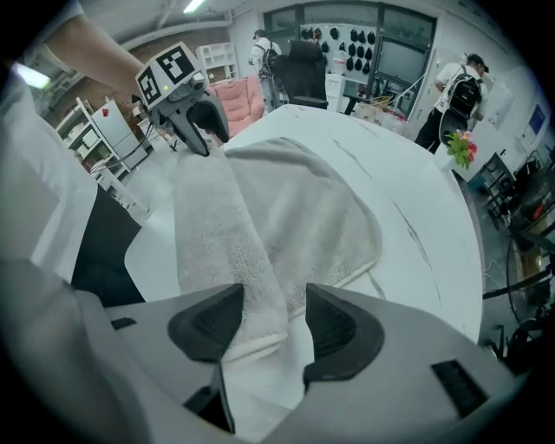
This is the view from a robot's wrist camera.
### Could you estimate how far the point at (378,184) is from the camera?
19.7 cm

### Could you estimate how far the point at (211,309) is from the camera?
6.2 cm

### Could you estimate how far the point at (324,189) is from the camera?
19.2 cm

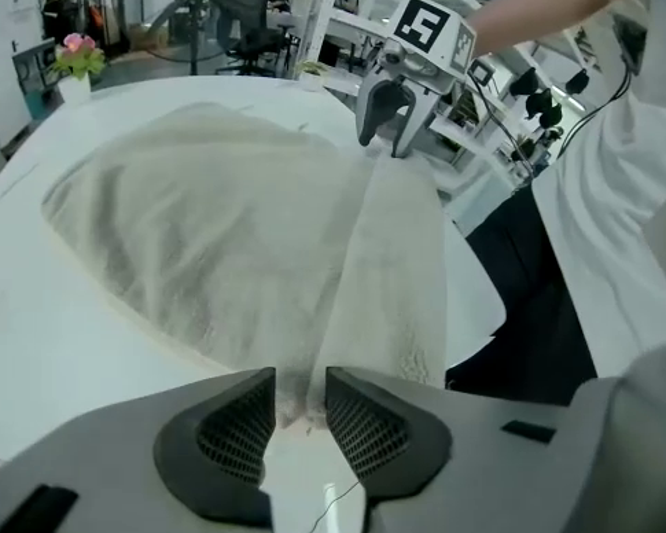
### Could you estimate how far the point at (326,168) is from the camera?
24.1 cm

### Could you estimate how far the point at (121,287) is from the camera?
9.6 cm

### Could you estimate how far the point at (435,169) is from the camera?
189.8 cm

